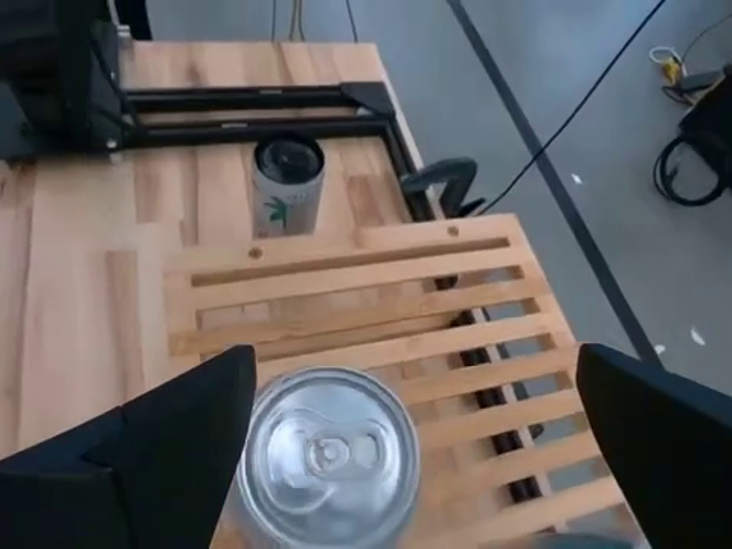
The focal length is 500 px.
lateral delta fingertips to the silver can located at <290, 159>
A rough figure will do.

8 cm left

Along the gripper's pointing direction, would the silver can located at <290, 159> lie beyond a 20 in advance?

nope

